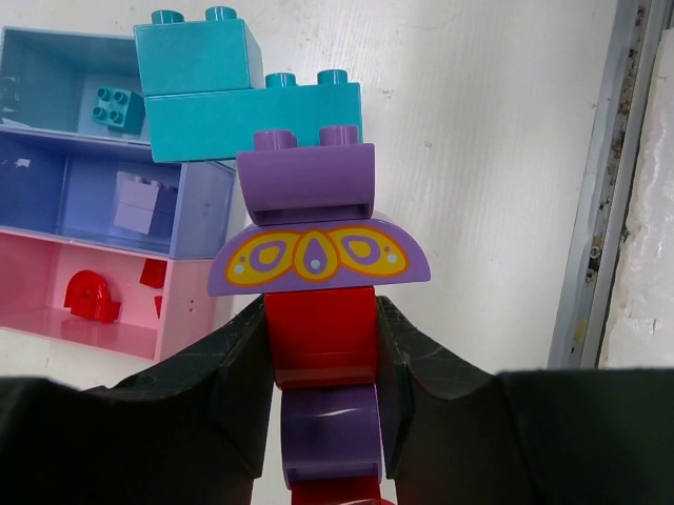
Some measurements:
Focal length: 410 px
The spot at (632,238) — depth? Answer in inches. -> 11.6 in
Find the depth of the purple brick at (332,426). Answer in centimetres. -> 12.6 cm
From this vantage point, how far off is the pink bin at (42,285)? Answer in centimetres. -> 36.2 cm
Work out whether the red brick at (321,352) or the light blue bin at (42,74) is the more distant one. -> the light blue bin
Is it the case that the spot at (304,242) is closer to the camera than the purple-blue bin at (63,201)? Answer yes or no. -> yes
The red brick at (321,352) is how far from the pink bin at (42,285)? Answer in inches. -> 13.8 in
